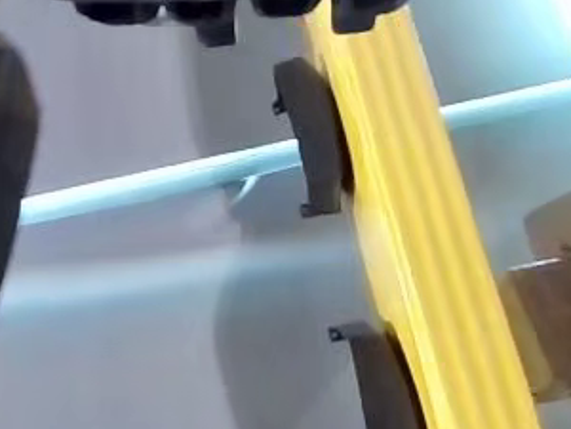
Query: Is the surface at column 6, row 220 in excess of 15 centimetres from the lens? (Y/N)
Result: N
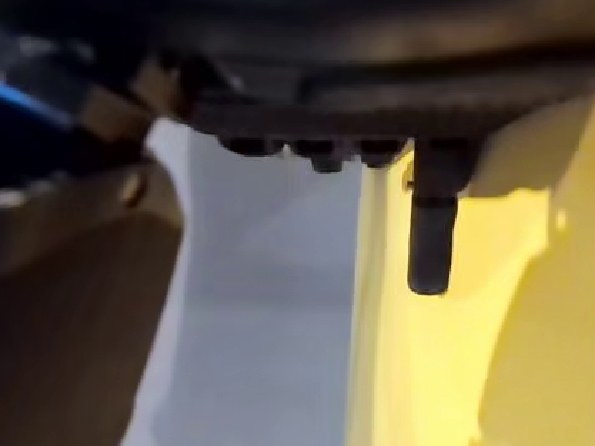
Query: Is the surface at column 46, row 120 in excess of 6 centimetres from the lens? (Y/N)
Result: N
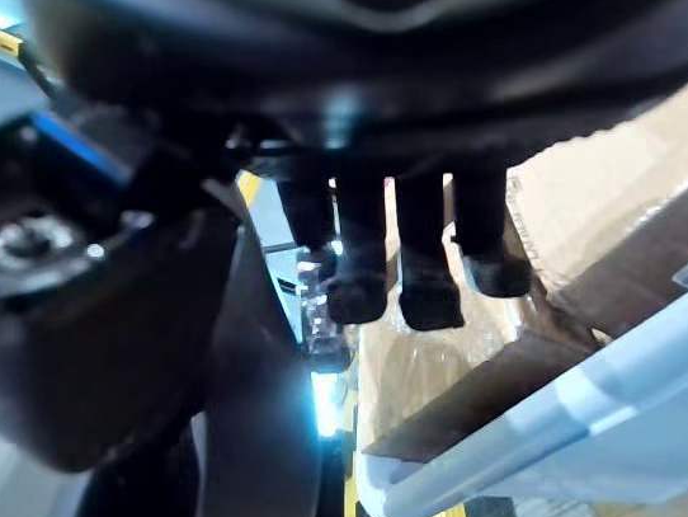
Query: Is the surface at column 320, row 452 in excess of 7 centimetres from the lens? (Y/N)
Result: Y
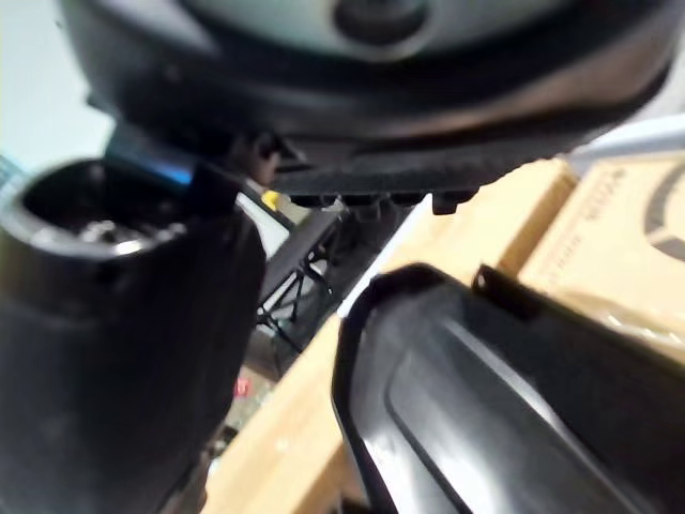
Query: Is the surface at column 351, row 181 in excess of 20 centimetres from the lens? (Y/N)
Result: N
